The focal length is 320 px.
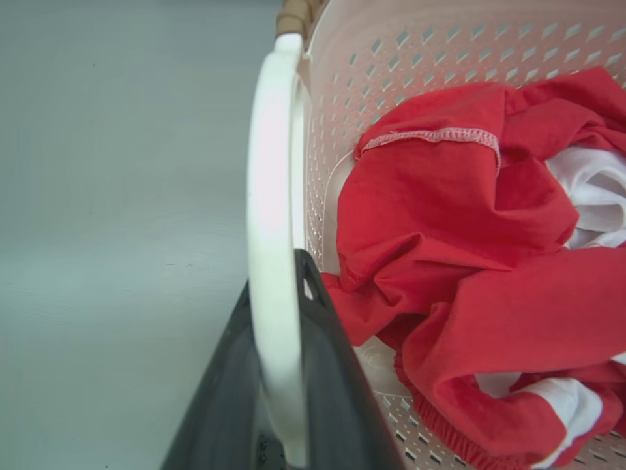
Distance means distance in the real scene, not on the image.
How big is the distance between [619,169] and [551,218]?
0.202 feet

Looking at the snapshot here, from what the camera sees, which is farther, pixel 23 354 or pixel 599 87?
pixel 23 354

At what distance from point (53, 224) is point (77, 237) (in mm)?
33

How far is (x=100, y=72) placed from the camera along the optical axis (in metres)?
0.370

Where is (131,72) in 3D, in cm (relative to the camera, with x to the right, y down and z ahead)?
(-22.4, -20.1, 37.6)

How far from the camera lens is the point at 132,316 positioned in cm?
33.4

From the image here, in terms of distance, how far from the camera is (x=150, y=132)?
1.218ft

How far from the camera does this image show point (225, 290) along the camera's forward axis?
14.05 inches

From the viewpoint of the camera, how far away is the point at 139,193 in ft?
1.176

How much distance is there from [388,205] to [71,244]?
0.358m

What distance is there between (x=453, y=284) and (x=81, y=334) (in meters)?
0.374

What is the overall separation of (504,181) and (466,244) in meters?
0.040

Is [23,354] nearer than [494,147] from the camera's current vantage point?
No

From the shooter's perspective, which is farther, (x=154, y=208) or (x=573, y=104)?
(x=154, y=208)

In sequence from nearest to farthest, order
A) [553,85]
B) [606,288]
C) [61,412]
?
[606,288] < [553,85] < [61,412]

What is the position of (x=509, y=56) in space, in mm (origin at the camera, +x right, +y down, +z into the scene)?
(112, -102, 192)

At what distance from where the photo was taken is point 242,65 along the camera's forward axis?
1.313 feet

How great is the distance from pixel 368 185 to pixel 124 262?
0.297 metres

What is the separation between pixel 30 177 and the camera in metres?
0.341

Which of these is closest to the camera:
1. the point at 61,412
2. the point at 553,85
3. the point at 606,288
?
the point at 606,288

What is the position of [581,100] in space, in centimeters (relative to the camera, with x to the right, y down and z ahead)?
(15.5, -7.8, 19.5)

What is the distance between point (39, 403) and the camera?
0.304 metres

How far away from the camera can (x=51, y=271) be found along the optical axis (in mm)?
330
